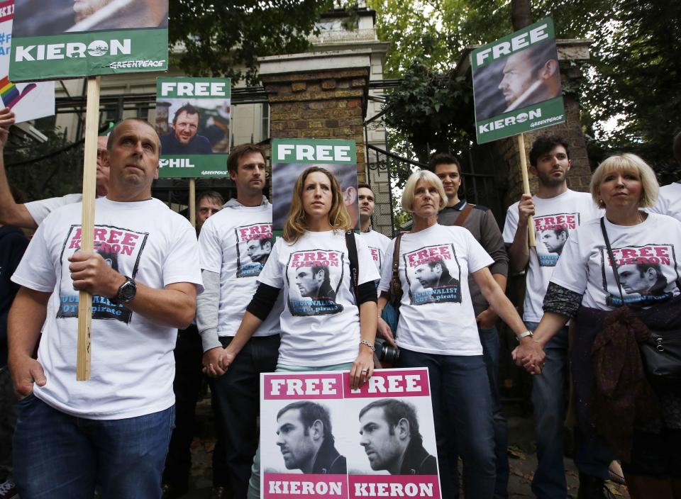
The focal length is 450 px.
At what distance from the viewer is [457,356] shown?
2.38 meters

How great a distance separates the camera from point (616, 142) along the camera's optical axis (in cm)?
577

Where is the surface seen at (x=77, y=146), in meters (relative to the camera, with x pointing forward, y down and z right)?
(5.55, -1.28, -3.26)

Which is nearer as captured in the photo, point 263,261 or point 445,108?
point 263,261

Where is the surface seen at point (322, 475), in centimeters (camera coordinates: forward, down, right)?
(195, 99, -8)

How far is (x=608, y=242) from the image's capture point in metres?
2.26

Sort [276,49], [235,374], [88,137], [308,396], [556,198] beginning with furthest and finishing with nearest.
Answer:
[276,49] → [556,198] → [235,374] → [308,396] → [88,137]

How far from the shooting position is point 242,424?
247cm

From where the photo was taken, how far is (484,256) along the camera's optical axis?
8.55ft

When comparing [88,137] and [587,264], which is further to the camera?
[587,264]

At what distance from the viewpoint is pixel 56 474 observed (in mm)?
1530

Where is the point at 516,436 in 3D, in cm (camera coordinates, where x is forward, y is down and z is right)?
(388, 163, 153)

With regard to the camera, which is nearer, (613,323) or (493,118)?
(613,323)

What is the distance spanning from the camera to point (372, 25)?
15328 mm

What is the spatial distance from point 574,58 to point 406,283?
11.3 feet

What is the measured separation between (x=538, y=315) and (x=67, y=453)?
2.55 m

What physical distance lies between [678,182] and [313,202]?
2320mm

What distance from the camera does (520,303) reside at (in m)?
3.38

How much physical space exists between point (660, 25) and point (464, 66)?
2675 mm

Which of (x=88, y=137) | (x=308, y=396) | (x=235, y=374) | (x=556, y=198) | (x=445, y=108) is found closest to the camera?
(x=88, y=137)

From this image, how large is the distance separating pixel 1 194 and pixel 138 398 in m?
1.32

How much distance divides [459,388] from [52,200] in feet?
7.82

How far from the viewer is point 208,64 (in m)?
8.35
